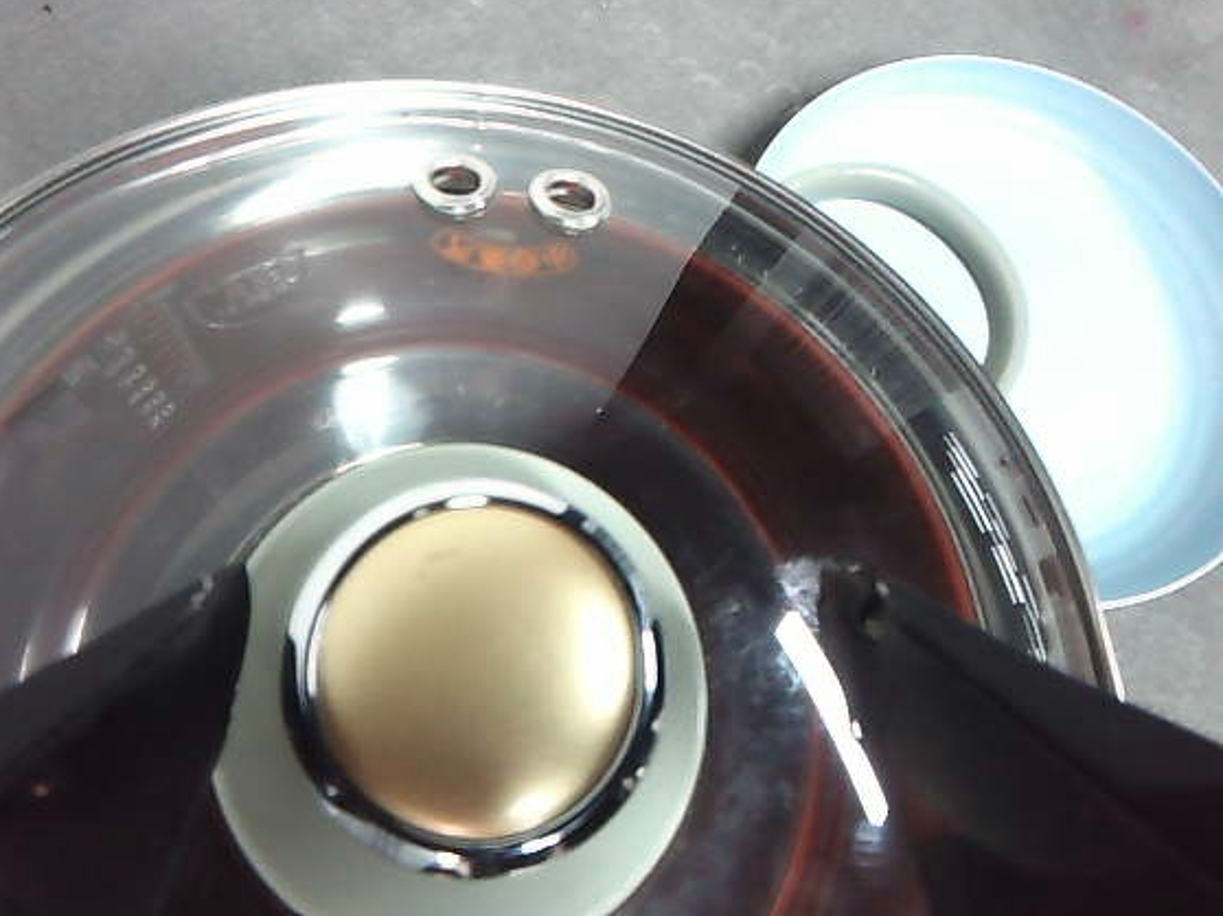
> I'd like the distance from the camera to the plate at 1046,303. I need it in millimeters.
365
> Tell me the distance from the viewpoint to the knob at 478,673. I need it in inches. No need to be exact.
5
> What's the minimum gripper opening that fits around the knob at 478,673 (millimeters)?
39
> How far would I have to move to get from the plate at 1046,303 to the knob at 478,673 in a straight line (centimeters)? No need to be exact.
32
